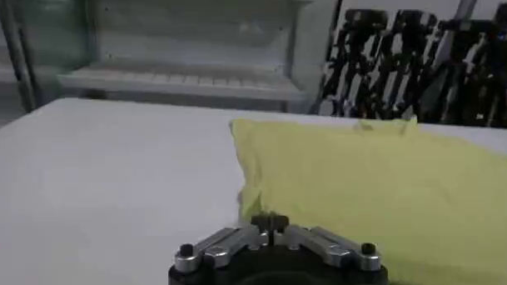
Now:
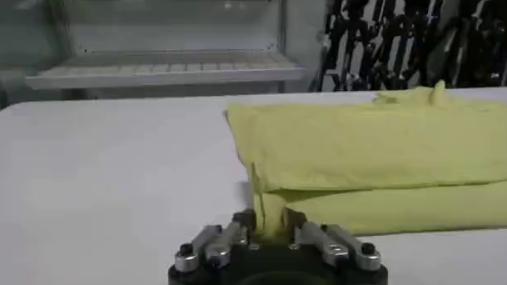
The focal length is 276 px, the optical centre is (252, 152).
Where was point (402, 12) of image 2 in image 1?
[399, 51]
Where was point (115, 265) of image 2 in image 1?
[143, 217]
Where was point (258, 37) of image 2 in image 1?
[267, 60]
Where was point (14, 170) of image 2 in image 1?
[66, 149]
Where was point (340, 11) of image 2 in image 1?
[344, 44]
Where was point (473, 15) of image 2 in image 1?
[463, 60]
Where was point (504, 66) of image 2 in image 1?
[489, 108]
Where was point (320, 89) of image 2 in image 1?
[317, 112]
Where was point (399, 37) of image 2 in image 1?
[395, 73]
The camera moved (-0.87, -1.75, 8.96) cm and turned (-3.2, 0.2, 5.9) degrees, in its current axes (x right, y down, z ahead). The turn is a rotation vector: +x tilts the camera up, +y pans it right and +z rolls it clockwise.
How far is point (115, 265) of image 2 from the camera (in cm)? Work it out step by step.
Same point in image 1: (143, 217)
Lens distortion: small
Without the rotation = (143, 217) rotated by (3.2, -0.2, -5.9) degrees = (150, 212)
Parallax in y = 212 - 265 = -53 px
Pixels from centre = 212 - 152 = 60 px
Depth = (focal length × move down - pixels from centre × move ahead) / parallax = (276 × (-1.75) - 60 × 8.96) / (-53) = (-483 - 537.6) / (-53) = -1020.6 / (-53) = 19.3 cm
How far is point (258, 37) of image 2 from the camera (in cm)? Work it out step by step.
Same point in image 1: (267, 60)
Lens distortion: small
Without the rotation = (267, 60) rotated by (3.2, -0.2, -5.9) degrees = (256, 42)
Parallax in y = 42 - 37 = 5 px, too small to triangulate
Estimated depth ≈ 123.1 cm
